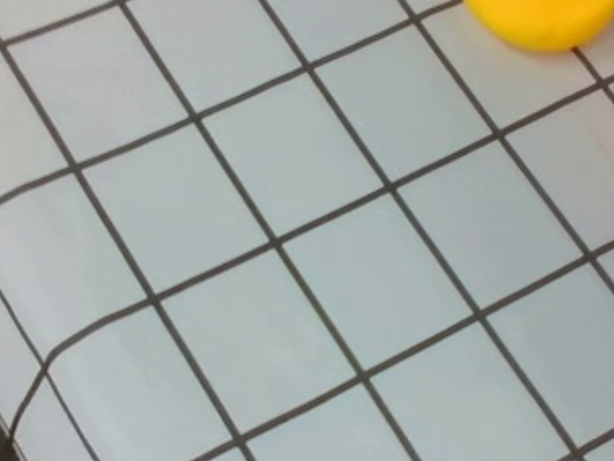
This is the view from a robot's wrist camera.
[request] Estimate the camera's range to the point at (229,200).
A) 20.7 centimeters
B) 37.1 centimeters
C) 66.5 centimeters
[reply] B) 37.1 centimeters
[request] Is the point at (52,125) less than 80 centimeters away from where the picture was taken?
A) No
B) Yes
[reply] B) Yes
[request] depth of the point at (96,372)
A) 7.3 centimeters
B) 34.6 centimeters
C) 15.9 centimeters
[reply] B) 34.6 centimeters
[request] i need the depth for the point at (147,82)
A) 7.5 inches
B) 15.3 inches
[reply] B) 15.3 inches
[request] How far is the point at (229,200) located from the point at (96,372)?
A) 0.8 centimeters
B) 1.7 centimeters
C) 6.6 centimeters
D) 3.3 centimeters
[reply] C) 6.6 centimeters
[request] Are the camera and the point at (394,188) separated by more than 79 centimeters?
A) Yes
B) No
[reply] B) No
